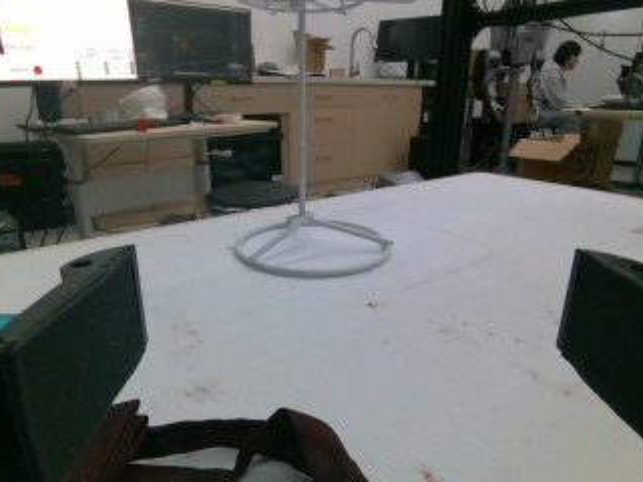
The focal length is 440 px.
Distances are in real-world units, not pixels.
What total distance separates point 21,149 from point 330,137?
6.381ft

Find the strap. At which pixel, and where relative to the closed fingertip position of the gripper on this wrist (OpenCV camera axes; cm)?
[284,446], offset (-2.0, 6.9, 4.8)

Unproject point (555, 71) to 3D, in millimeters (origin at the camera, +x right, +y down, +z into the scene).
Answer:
(2042, -1484, 3852)

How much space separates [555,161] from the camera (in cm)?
215.3

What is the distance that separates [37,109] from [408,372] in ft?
5.948

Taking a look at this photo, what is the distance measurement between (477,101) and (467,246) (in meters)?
3.873

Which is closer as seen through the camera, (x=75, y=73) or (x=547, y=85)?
(x=75, y=73)

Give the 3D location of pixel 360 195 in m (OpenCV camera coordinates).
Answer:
(0.051, -0.060, 0.582)

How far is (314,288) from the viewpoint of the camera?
31.5 cm

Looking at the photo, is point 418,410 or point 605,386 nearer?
point 605,386

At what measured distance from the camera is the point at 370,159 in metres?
3.502

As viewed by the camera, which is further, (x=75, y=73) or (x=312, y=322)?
(x=75, y=73)

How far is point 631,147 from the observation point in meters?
4.278

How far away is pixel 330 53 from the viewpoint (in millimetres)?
3500

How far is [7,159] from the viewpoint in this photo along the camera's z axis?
2.266m

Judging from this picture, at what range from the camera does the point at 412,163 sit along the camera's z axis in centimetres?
353.5

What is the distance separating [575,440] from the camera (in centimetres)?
18.1

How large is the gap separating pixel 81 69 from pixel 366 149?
228.2 cm
